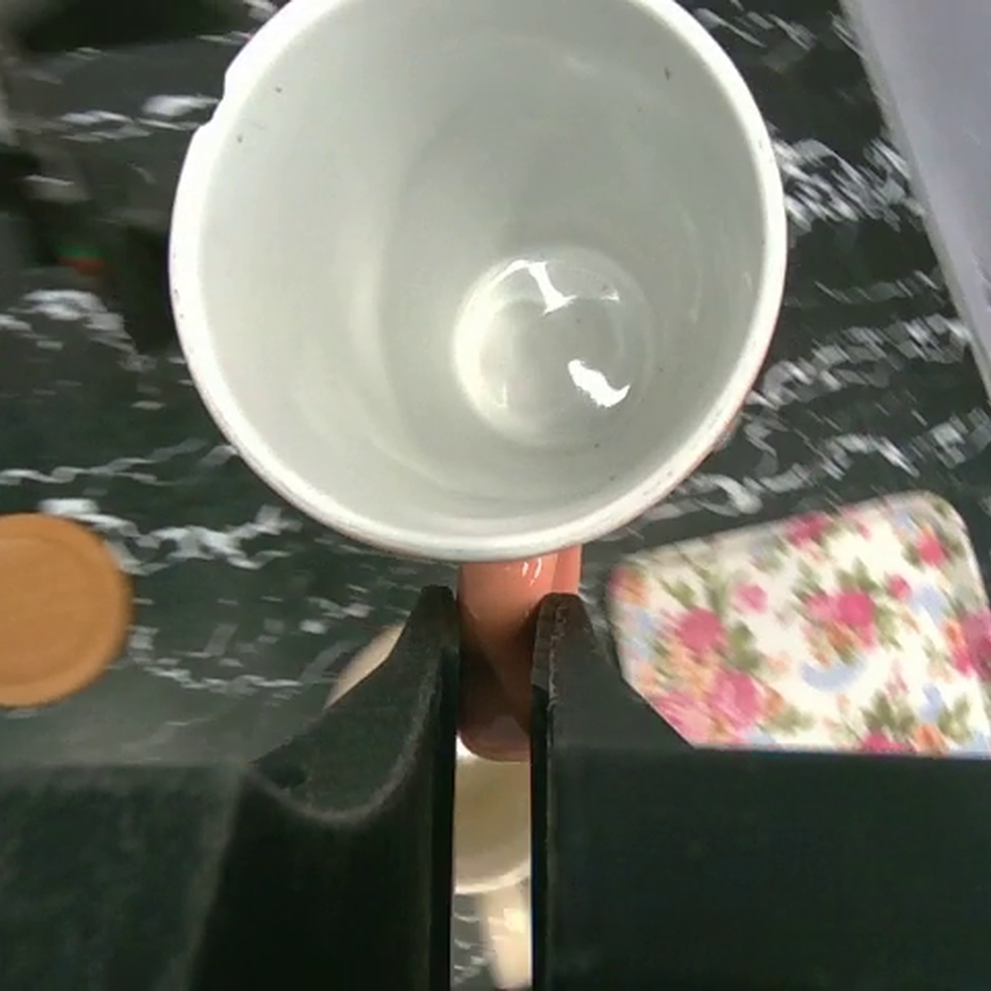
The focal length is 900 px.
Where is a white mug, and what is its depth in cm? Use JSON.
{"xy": [477, 221], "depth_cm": 15.2}
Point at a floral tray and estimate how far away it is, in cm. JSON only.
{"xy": [806, 630], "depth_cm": 49.1}
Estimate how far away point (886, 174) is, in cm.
55.9
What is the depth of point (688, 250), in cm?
13.7
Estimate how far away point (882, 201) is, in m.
0.555
